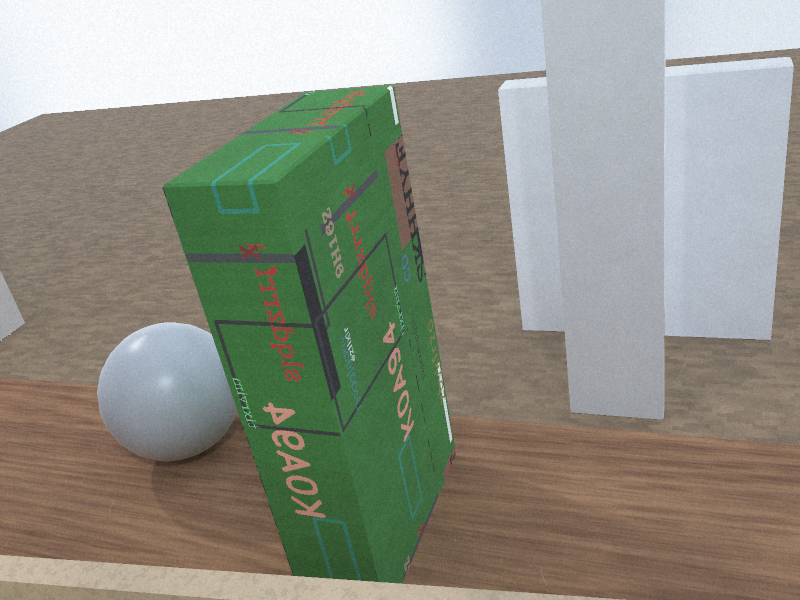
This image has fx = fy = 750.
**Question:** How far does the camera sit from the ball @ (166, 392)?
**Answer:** Approximately 0.334 m

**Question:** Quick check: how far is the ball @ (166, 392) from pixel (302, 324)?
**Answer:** Approximately 0.147 m

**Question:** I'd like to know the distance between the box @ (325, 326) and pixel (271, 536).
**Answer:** Approximately 0.138 m

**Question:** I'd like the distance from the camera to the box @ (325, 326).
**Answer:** Approximately 0.219 m

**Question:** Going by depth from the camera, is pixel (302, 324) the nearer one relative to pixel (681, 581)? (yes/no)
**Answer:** Yes

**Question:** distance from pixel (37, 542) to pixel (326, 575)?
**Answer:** Approximately 0.152 m

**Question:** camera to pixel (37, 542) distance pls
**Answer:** Approximately 0.337 m

